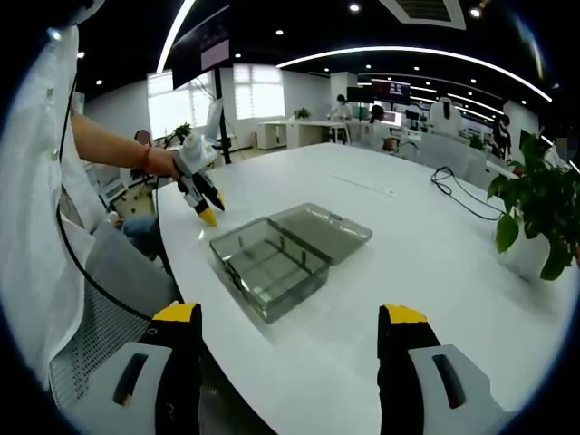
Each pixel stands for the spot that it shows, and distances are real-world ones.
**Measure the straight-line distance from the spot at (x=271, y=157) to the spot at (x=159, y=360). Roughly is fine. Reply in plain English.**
About 1.0 m.

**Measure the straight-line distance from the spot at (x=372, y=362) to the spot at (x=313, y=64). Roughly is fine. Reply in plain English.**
About 6.7 m.

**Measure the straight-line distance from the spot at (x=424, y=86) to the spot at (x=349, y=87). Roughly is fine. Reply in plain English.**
About 3.4 m.

